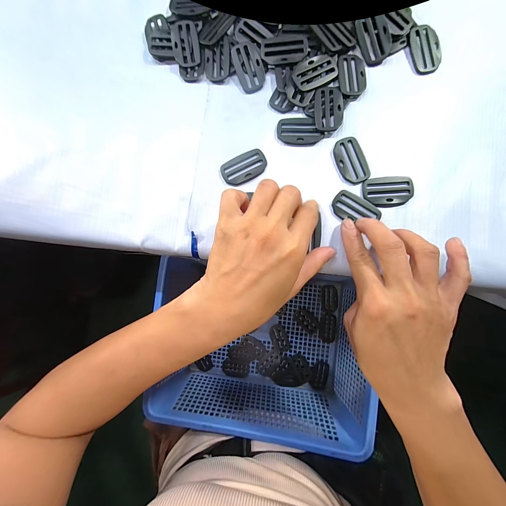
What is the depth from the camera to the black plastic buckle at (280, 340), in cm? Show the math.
Edges: (274, 324), (284, 352)
Actual span across the view ≈ 5.1 cm
Span in pixels = √((284 − 274)² + (352 − 324)²) = 30 px
Focal length ≈ 230 px
Distance from the camera = focal length × actual span / span in pixels = 230 × 5.1 / 30 = 39.1 cm
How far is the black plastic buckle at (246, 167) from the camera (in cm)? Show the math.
Edges: (222, 178), (265, 157)
Actual span across the view ≈ 4.8 cm
Span in pixels = √((265 − 222)² + (178 − 157)²) = 48 px
Distance from the camera = focal length × actual span / span in pixels = 230 × 4.8 / 48 = 23.0 cm
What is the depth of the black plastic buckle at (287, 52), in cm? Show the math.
Edges: (260, 53), (308, 47)
Actual span across the view ≈ 4.9 cm
Span in pixels = √((308 − 260)² + (53 − 47)²) = 48 px
Distance from the camera = focal length × actual span / span in pixels = 230 × 4.9 / 48 = 23.5 cm
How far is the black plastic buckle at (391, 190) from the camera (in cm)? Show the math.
Edges: (362, 193), (414, 191)
Actual span across the view ≈ 5.0 cm
Span in pixels = √((414 − 362)² + (193 − 191)²) = 52 px
Distance from the camera = focal length × actual span / span in pixels = 230 × 5.0 / 52 = 22.1 cm
